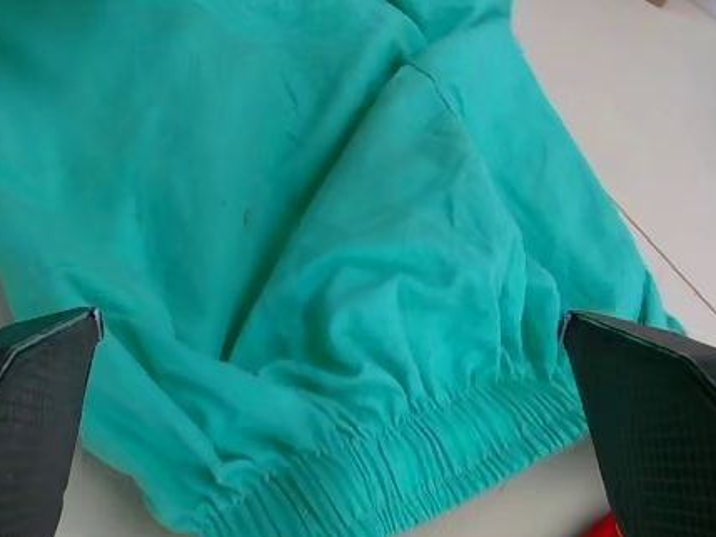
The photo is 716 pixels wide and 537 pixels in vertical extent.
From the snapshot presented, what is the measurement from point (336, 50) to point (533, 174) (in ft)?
0.356

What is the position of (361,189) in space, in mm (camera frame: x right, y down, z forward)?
(1, -27, 227)

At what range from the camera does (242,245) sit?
22.0 centimetres

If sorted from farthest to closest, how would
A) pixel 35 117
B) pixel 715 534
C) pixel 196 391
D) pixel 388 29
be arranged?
pixel 388 29 > pixel 35 117 > pixel 196 391 > pixel 715 534

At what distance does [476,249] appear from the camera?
209 mm

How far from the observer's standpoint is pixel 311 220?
0.705 feet

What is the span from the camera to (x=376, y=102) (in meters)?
0.275

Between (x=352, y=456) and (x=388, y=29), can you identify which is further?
(x=388, y=29)

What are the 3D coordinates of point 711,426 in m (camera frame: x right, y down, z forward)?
(0.036, 0.016, 0.069)

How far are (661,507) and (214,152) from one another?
202mm

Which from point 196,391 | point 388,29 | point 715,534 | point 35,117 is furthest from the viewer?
point 388,29

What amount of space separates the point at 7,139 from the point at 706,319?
33.2 cm

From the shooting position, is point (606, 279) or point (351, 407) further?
point (606, 279)

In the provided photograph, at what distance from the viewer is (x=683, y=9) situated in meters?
0.717

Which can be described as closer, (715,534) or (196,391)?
(715,534)

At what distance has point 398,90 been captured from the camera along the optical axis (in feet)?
0.908

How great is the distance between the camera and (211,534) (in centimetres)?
14.5

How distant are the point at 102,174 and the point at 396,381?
0.130m

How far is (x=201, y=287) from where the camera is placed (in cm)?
20.3

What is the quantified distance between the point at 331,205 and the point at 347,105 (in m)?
0.082

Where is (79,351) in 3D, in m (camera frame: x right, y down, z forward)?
(-0.040, 0.012, 0.090)

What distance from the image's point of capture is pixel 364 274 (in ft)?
0.626

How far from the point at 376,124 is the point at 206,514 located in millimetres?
166
